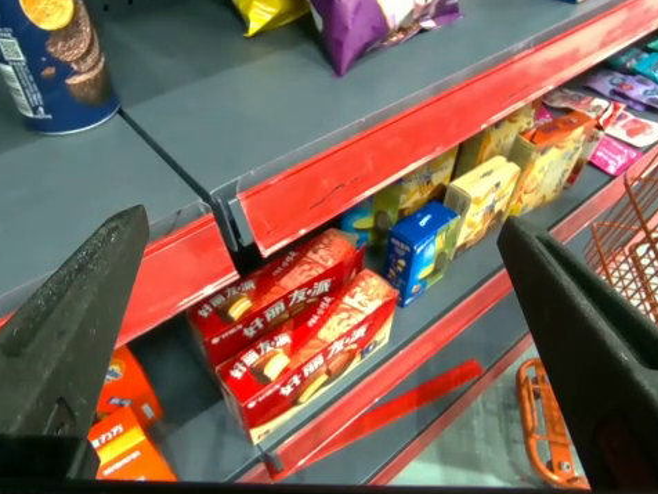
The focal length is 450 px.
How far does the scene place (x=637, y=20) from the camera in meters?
0.485

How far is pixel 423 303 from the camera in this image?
0.704 metres

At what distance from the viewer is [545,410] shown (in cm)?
100.3

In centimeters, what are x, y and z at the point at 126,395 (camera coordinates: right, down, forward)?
(-23.2, 16.9, 49.9)

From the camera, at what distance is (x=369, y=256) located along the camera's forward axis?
74.7 centimetres

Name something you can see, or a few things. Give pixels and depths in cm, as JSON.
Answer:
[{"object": "red shelf lip", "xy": [400, 129], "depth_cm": 31.8}]

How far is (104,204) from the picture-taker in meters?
0.242

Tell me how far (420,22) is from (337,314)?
1.056 ft

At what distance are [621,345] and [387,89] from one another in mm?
276

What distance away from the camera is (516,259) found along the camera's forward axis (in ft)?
0.394

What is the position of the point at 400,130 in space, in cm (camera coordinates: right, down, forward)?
(4.7, -7.9, 31.8)

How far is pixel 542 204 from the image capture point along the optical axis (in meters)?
0.862

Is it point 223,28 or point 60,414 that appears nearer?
point 60,414

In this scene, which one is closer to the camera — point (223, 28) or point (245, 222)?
point (245, 222)

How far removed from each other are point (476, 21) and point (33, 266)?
0.403 meters

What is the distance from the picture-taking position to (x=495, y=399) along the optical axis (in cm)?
110.3

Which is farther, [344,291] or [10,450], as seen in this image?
[344,291]

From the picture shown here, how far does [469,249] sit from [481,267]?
3.9cm
